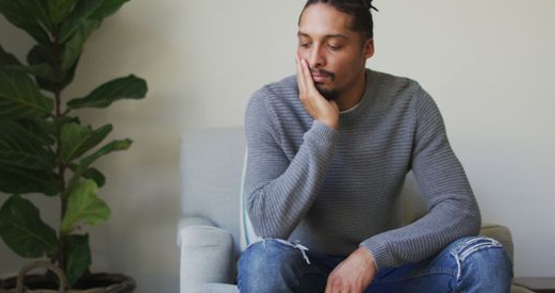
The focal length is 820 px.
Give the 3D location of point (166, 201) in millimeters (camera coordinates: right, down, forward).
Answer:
(-384, 192, 2834)

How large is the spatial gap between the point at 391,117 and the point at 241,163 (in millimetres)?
595

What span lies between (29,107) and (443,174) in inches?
49.4

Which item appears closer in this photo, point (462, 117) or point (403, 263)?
point (403, 263)

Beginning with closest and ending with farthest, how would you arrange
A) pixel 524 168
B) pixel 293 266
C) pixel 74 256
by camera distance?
pixel 293 266, pixel 74 256, pixel 524 168

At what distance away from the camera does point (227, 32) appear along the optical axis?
9.23ft

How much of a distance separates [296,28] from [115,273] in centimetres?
105

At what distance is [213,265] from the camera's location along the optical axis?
184cm

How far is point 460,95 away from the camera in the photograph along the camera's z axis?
2887 mm

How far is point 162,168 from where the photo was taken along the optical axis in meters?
2.82

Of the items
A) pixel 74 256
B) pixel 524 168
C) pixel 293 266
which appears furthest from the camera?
pixel 524 168

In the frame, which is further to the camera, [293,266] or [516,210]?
[516,210]

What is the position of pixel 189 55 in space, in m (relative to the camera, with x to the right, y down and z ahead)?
(-0.30, -0.31, 2.80)

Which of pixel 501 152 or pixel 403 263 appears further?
pixel 501 152

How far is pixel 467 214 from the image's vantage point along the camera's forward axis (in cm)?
177

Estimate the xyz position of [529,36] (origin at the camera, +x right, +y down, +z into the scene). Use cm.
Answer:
(89, -39, 289)

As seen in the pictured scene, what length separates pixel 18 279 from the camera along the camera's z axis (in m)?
2.34

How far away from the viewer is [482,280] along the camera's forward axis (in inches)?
61.7

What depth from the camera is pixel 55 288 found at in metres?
2.56

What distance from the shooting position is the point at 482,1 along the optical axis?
287 cm

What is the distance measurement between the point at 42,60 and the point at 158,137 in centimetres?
47

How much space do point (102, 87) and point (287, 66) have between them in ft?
2.15

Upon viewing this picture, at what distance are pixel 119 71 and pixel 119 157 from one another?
293mm
